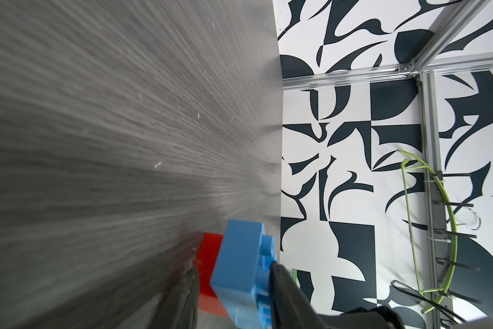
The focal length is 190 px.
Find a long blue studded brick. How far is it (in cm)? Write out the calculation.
Pixel: (239, 283)
Opposite edges: (212, 274), (269, 278)
Size in pixels = √((269 - 212)² + (278 - 274)²) = 57 px
True size ≈ 2.4 cm
Depth = focal length · true size / size in pixels = 190 · 2.4 / 57 = 8.0 cm
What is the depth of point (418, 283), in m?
0.549
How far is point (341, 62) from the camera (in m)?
0.652
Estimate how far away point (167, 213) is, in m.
0.084
